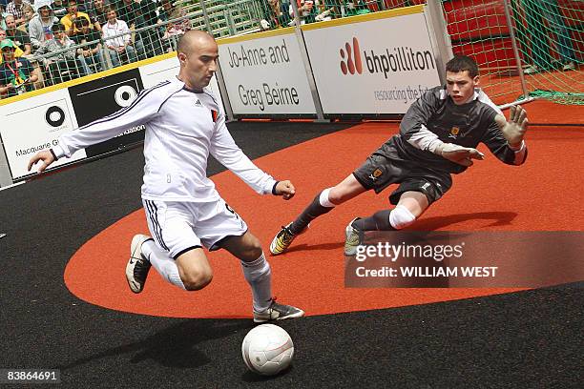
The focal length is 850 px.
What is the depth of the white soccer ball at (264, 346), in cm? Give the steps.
Endpoints: (241, 349), (294, 349)
Actual size ~ 28.5 cm
Size in the image = 294 - 241 = 53 px
Depth = focal length * actual size / size in the image = 850 * 28.5 / 53 = 457.1 cm
